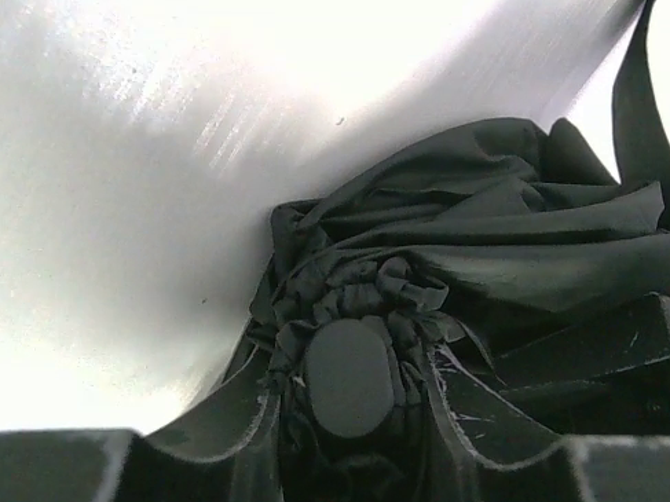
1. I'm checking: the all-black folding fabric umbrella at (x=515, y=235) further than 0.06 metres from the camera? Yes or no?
yes
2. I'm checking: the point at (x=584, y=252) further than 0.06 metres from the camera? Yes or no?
yes
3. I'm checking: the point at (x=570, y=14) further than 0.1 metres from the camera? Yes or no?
yes
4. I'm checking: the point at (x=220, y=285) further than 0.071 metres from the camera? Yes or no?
yes
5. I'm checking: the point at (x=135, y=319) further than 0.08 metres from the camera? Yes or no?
yes
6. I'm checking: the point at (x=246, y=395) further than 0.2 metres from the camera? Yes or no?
no
